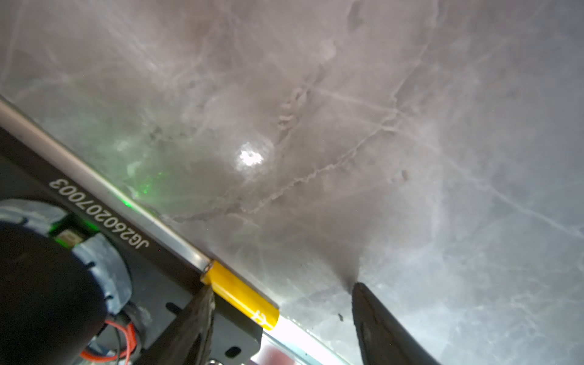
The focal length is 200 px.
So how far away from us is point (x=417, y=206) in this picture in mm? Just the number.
83
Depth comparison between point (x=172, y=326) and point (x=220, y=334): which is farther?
point (x=220, y=334)
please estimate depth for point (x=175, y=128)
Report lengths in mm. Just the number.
79
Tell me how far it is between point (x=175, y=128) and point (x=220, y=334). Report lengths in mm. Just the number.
97
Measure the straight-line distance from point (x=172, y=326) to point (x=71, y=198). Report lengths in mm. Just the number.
69
